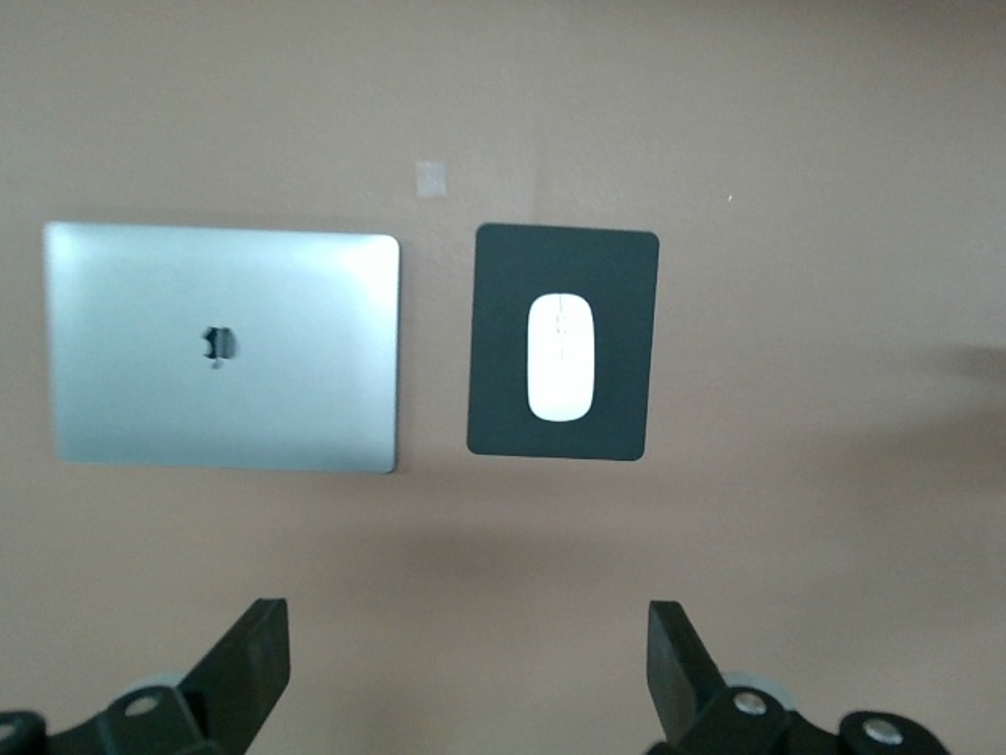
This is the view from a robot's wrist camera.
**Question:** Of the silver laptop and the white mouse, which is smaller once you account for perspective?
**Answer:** white mouse

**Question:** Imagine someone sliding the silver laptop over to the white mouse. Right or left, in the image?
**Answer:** right

